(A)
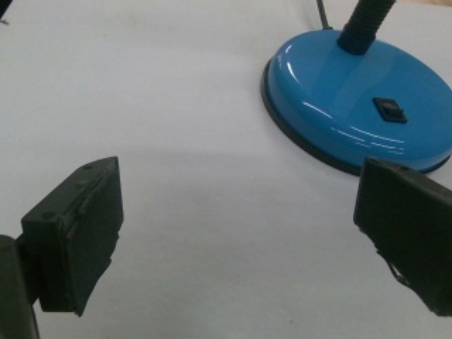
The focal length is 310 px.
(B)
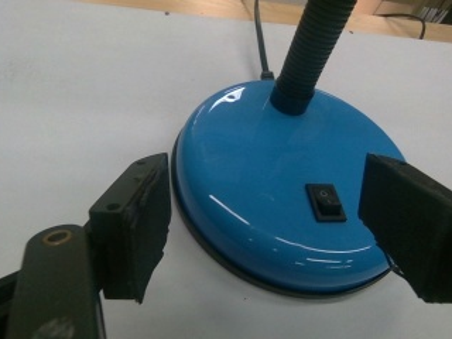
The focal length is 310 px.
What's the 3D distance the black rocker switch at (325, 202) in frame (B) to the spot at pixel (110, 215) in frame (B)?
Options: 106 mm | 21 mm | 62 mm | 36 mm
106 mm
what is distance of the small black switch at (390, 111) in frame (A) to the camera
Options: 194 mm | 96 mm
194 mm
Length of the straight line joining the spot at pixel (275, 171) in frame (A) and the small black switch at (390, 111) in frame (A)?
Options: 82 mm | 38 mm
82 mm
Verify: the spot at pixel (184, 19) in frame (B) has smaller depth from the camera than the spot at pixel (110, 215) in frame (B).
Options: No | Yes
No
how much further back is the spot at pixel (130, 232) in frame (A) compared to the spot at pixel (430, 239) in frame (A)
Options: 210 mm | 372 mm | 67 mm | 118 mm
67 mm
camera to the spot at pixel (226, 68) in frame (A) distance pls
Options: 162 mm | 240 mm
240 mm
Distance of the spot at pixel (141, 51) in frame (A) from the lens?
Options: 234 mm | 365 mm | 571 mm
234 mm
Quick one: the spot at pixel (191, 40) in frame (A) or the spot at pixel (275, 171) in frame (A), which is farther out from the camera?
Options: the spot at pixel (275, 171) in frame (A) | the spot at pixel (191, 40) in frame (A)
the spot at pixel (191, 40) in frame (A)
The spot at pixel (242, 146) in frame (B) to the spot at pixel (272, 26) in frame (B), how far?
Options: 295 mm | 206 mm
206 mm
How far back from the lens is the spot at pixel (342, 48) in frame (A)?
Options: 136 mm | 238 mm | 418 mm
238 mm
